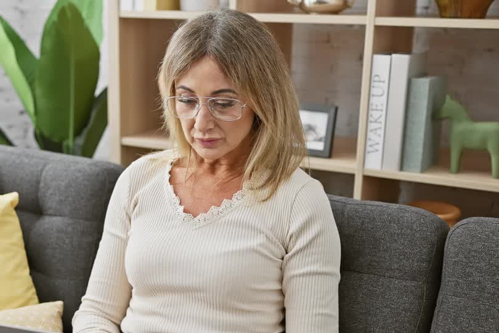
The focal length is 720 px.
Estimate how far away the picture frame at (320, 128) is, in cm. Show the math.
Edges: (318, 105), (318, 157)
Physical size ≈ 16.4 cm
Size in pixels = 157 − 105 = 52 px
Distance = focal length × physical size / size in pixels = 720 × 16.4 / 52 = 227.1 cm
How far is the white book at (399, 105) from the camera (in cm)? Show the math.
Edges: (406, 53), (397, 171)
Physical size ≈ 34.1 cm
Size in pixels = √((406 − 397)² + (171 − 53)²) = 118 px
Distance = focal length × physical size / size in pixels = 720 × 34.1 / 118 = 208.1 cm
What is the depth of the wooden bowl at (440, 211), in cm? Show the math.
Edges: (412, 201), (454, 225)
Physical size ≈ 14.9 cm
Size in pixels = √((454 − 412)² + (225 − 201)²) = 48 px
Distance = focal length × physical size / size in pixels = 720 × 14.9 / 48 = 223.5 cm
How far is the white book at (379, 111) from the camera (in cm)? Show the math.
Edges: (382, 54), (372, 169)
Physical size ≈ 33.8 cm
Size in pixels = √((382 − 372)² + (169 − 54)²) = 115 px
Distance = focal length × physical size / size in pixels = 720 × 33.8 / 115 = 211.6 cm
